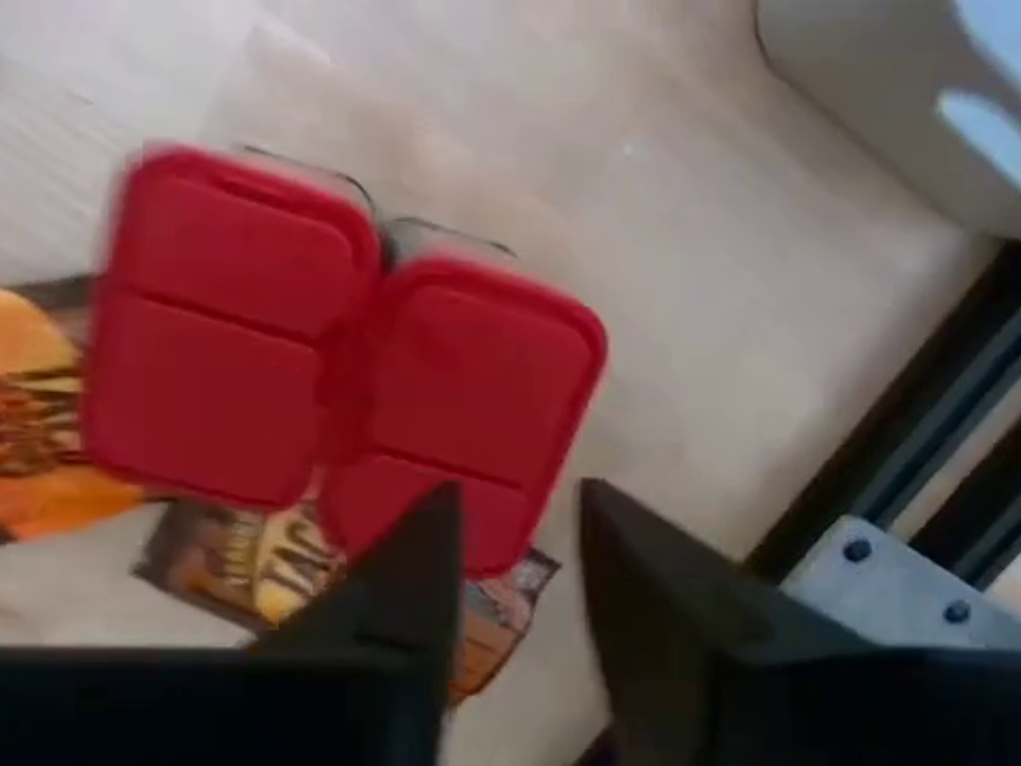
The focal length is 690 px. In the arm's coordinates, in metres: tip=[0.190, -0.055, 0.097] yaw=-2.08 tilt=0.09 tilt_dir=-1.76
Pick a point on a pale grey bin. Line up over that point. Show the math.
Pale grey bin: at (975, 86)
Going straight down, the gripper lands at: (493, 429)
Gap right in the picture ≈ 0.102 m
Gap up in the picture ≈ 0.066 m
Picture right, in the arm's axes = (cos(yaw), sin(yaw)) = (cos(-2.08), sin(-2.08)) = (-0.487, -0.873)
Picture up, in the arm's axes = (-sin(yaw), cos(yaw)) = (0.873, -0.487)
Move = gap right × picture right + gap up × picture up = 0.102 × (-0.487, -0.873) + 0.066 × (0.873, -0.487) = (0.008, -0.121) m
Target = tip + move = (0.190, -0.055) + (0.008, -0.121) = (0.198, -0.176) m
Distance to move = √(0.008² + (-0.121)²) = 0.121 m
Lined up before the move (within 0.02 m)? 0.121 ≥ 0.02, so no
